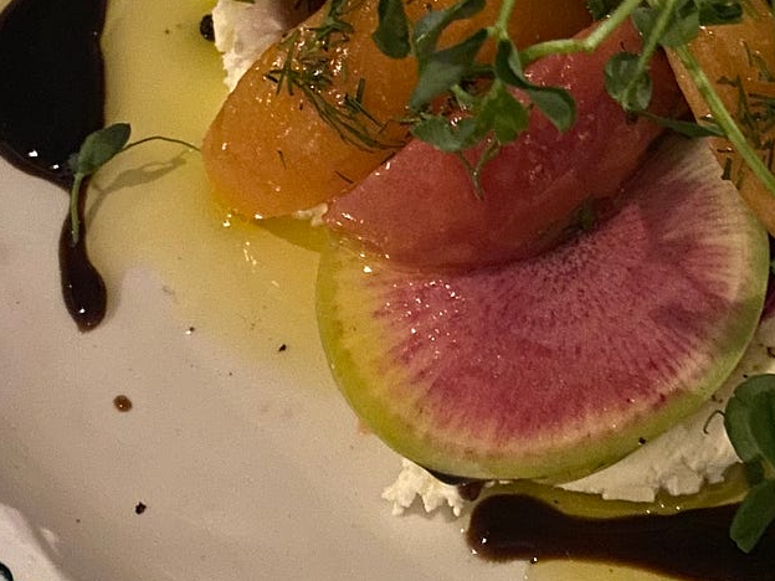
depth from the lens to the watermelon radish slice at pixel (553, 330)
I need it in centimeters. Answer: 24.0 cm
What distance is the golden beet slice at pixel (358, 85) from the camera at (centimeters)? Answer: 25.1 cm
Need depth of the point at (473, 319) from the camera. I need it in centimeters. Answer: 24.2 cm
